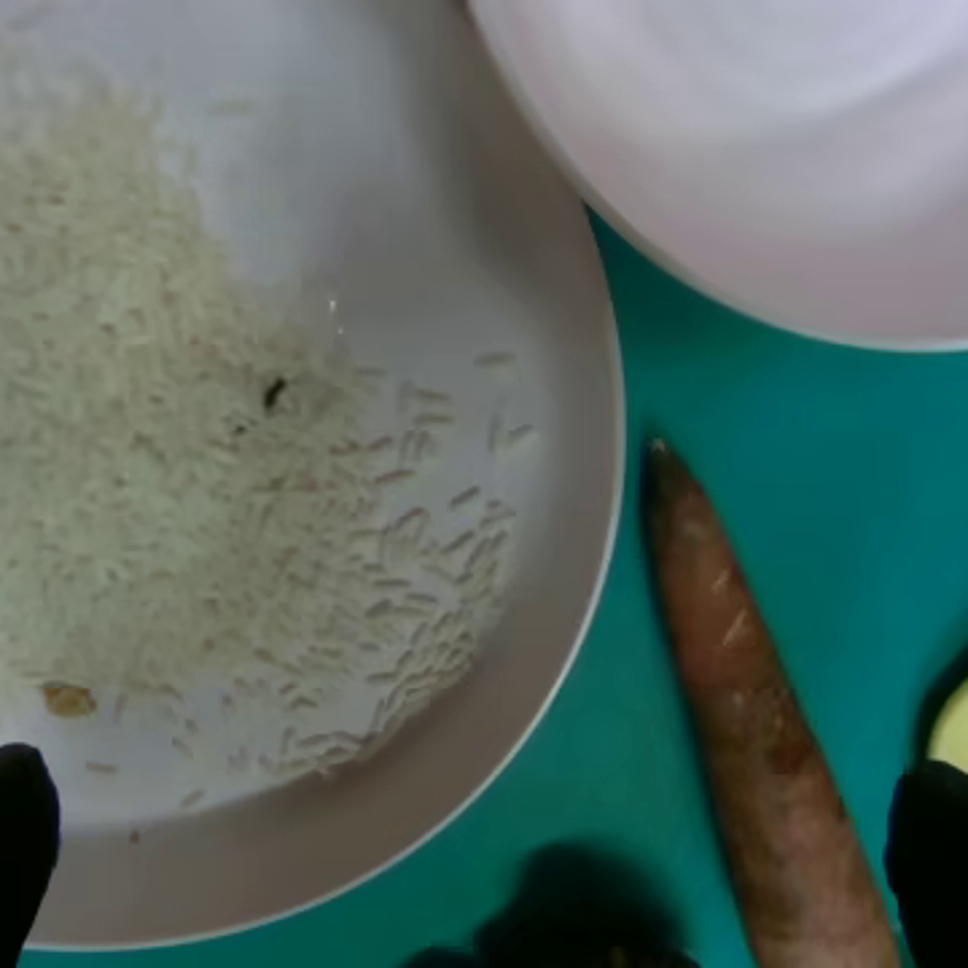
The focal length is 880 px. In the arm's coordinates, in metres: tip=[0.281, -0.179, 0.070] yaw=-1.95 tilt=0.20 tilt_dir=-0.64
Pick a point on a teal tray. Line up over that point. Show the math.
Teal tray: at (859, 447)
Spot straight below the gripper: (454, 582)
Gap right in the image ≈ 0.073 m
Gap up in the image ≈ 0.025 m
Image right, in the arm's axes = (cos(yaw), sin(yaw)) = (cos(-1.95), sin(-1.95)) = (-0.370, -0.929)
Image up, in the arm's axes = (-sin(yaw), cos(yaw)) = (0.929, -0.370)
Move = gap right * image right + gap up * image up = 0.073 * (-0.370, -0.929) + 0.025 * (0.929, -0.370) = (-0.004, -0.077) m
Goal = tip + move = (0.281, -0.179) + (-0.004, -0.077) = (0.277, -0.256) m
Distance to move = sqrt((-0.004)^2 + (-0.077)^2) = 0.077 m
Lined up already (within 0.02 m)? 0.077 >= 0.02, so no
